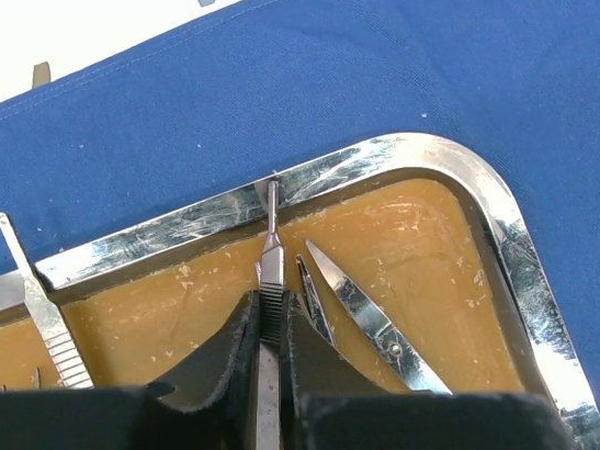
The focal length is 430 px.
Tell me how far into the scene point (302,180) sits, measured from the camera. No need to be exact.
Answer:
About 14cm
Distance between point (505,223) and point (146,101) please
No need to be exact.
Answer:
About 13cm
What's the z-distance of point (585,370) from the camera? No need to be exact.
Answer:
About 15cm
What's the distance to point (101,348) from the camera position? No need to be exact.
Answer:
About 15cm
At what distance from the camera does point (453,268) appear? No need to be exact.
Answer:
About 15cm
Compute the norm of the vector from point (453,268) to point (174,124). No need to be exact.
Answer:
About 11cm
